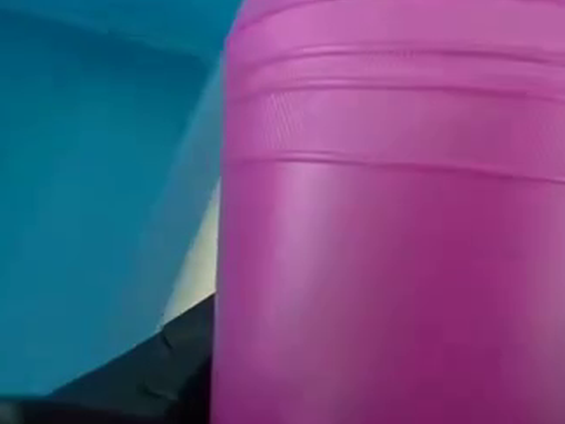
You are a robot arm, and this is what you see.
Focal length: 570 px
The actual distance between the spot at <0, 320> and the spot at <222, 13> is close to 15.1 centimeters.
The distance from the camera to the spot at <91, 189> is 25.0 centimeters.
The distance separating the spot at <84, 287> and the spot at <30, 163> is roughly 6.2 centimeters.
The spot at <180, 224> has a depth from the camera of 21.6 centimeters.
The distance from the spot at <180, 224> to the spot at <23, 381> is 8.0 centimeters.
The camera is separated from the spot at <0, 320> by 23.1 centimeters.
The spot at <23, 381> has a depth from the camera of 22.2 centimeters.
